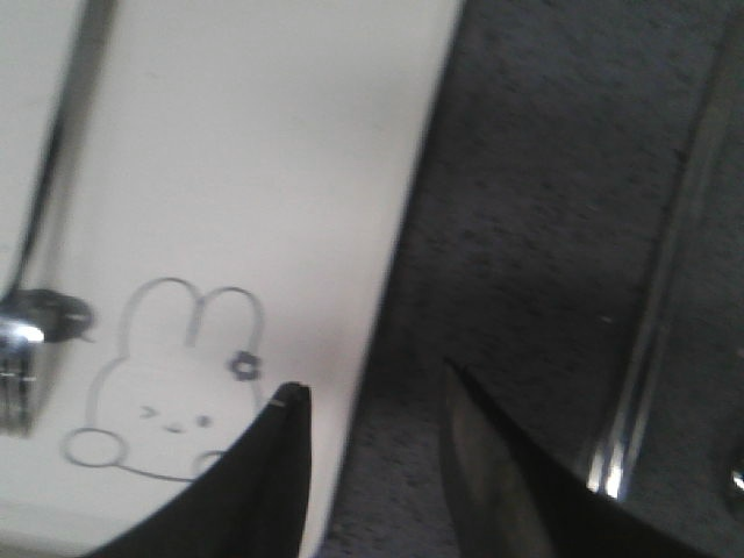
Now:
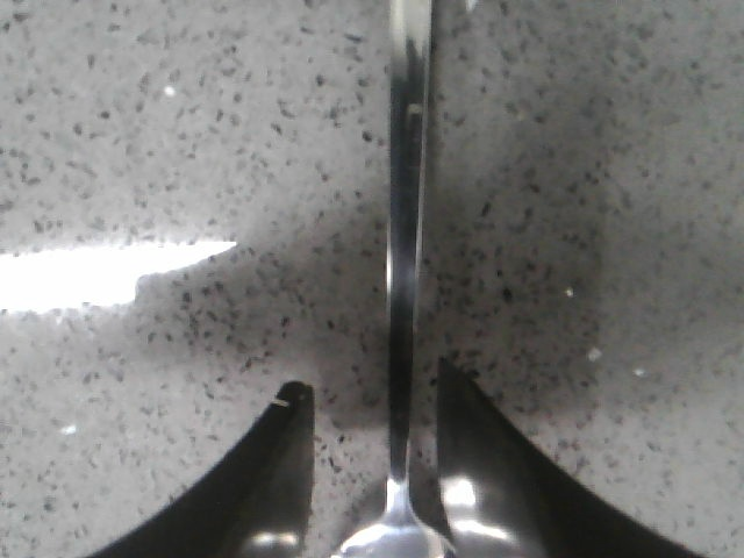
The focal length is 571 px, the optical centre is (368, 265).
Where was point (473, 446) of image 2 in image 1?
on the gripper
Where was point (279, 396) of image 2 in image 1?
on the gripper
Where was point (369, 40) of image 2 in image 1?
out of view
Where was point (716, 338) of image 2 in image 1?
out of view
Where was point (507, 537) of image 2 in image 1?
on the gripper
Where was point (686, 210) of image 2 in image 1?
out of view
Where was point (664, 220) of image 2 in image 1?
out of view
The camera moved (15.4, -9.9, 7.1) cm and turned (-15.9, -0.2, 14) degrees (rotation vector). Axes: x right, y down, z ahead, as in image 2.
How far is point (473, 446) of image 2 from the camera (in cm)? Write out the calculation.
In image 1: it moves with the camera, so can't triangulate
Depth by eye ~ 8.5 cm
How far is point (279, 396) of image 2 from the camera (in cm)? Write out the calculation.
In image 1: it moves with the camera, so can't triangulate
Depth by eye ~ 10.4 cm
